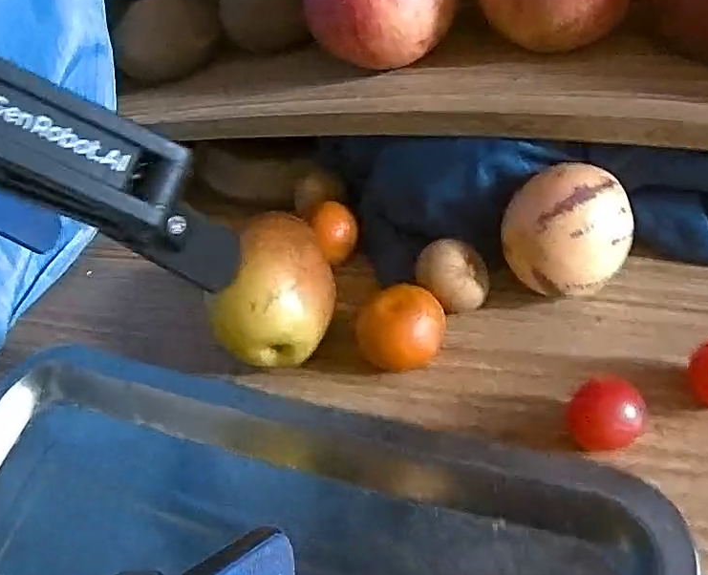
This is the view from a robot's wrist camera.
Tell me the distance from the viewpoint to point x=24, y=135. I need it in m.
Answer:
0.16 m.
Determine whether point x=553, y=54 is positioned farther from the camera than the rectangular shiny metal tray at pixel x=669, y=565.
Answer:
Yes.
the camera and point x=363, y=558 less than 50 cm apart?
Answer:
Yes.
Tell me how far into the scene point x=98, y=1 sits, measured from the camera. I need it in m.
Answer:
0.33 m.
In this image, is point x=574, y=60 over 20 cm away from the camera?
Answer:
Yes.
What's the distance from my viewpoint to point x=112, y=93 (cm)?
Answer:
35 cm.
